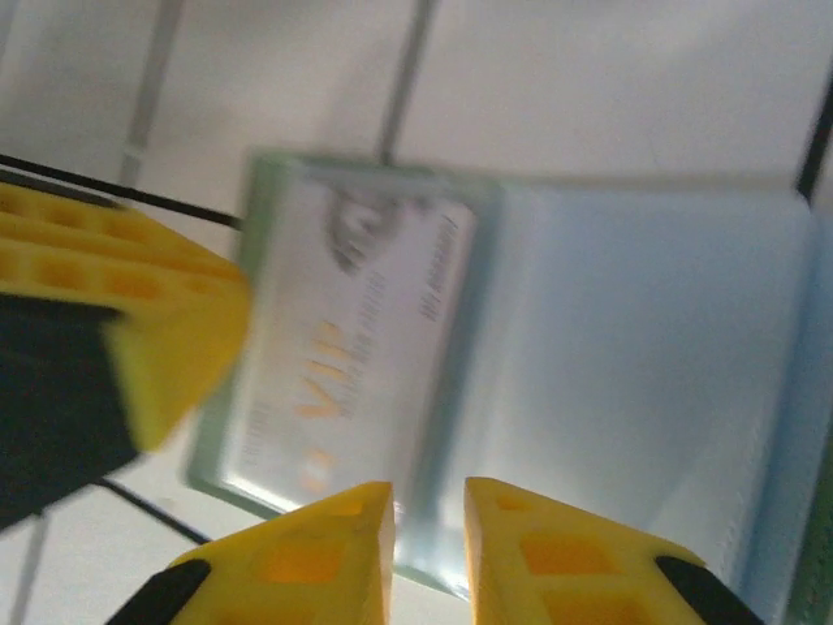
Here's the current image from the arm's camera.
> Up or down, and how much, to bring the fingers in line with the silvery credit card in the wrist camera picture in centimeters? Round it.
2 centimeters up
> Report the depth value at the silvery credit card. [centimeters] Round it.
14 centimeters
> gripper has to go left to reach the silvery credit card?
Yes
